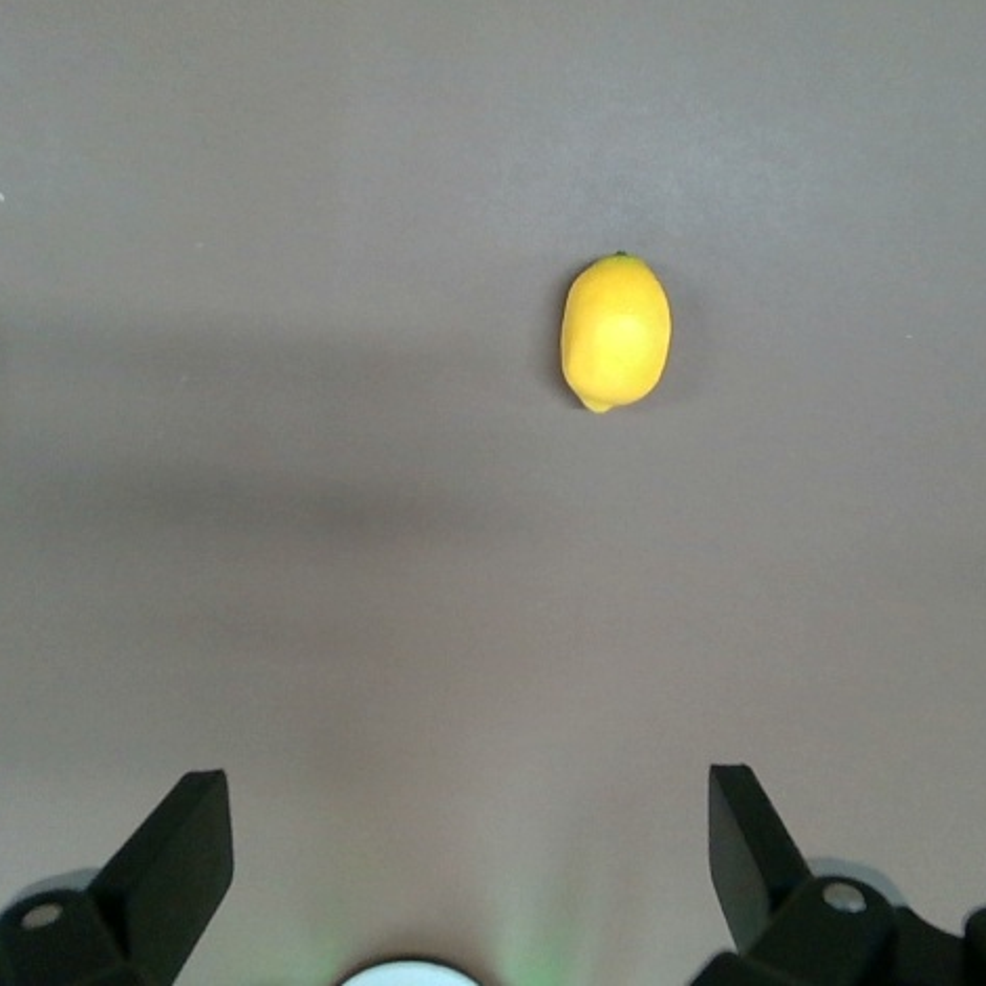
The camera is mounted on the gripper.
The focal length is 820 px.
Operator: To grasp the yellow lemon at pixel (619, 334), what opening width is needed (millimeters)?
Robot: Approximately 63mm
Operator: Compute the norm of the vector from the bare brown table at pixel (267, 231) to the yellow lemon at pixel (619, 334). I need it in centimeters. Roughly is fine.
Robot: Approximately 21cm
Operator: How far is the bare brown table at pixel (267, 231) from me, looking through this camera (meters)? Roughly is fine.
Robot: Approximately 0.47m
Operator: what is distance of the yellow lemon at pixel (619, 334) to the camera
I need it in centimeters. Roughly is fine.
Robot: Approximately 45cm
